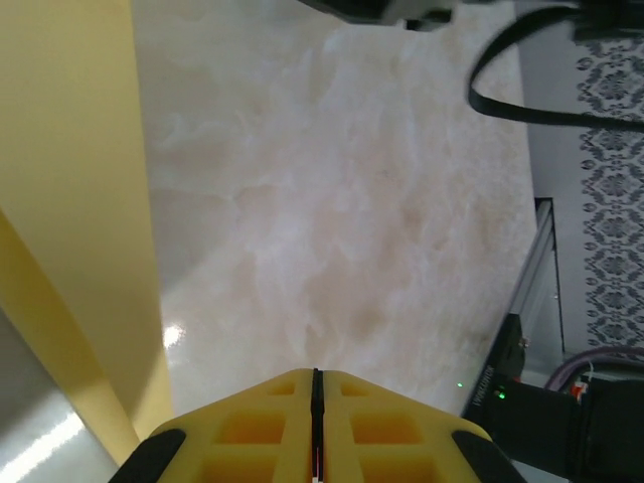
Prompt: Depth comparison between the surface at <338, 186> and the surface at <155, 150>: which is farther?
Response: surface at <338, 186>

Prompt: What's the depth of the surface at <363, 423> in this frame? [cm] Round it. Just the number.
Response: 7

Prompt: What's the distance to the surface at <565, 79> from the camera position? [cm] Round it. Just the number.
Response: 44

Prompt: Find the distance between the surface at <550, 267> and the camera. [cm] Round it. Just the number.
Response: 53

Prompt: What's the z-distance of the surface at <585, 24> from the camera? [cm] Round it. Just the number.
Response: 10

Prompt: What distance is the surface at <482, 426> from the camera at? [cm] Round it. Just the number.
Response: 32

